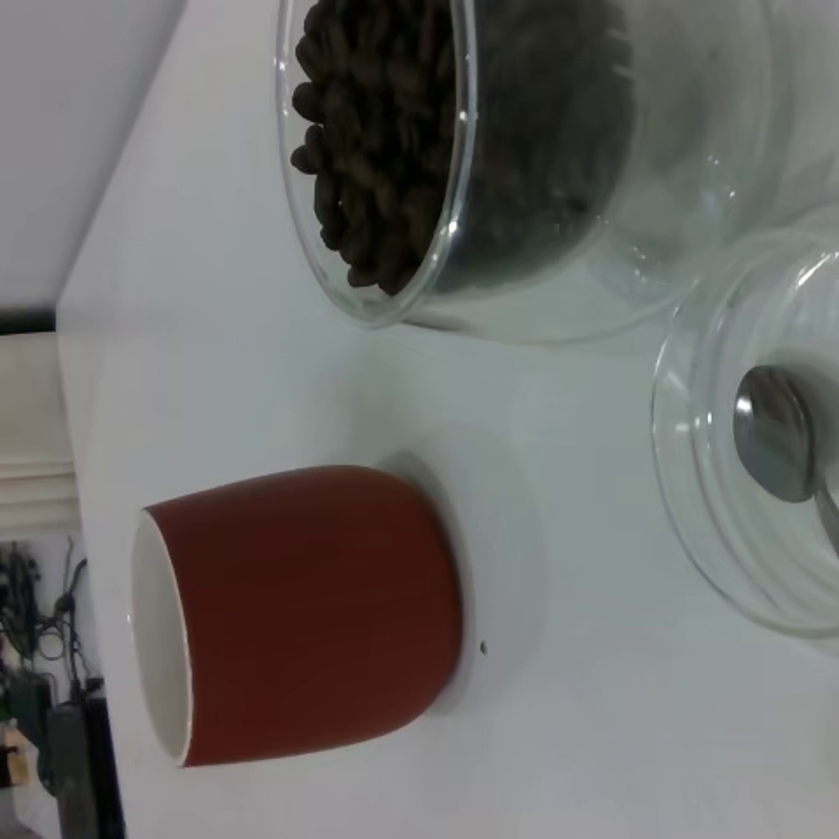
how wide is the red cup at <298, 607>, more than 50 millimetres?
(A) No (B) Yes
B
